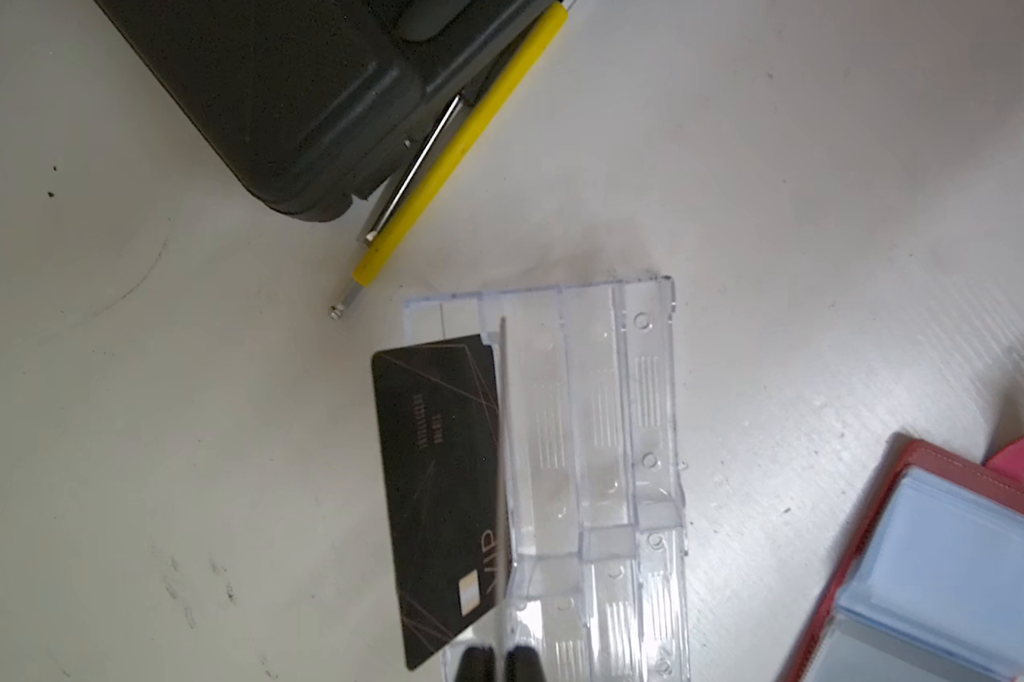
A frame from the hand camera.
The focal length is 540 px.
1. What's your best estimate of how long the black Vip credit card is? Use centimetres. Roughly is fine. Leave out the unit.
9
